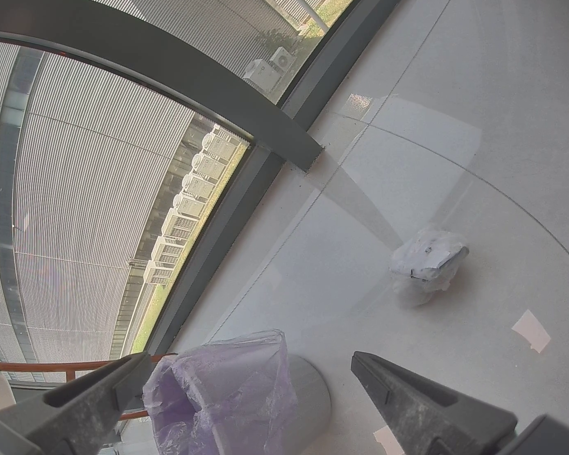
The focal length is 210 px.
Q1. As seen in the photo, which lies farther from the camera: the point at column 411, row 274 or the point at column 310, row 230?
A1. point at column 310, row 230

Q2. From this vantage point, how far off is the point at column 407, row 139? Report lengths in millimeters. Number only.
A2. 336

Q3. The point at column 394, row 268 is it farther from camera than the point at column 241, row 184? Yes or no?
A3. no

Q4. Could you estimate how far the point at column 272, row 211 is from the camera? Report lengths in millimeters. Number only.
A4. 501

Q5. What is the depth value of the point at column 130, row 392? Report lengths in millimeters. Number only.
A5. 55

